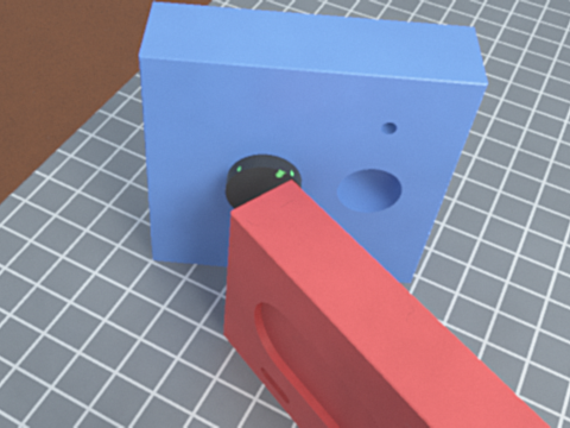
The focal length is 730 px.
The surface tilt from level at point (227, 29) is 0°.
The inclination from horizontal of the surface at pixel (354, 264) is 0°.
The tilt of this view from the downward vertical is 42°.
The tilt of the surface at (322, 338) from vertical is 0°.
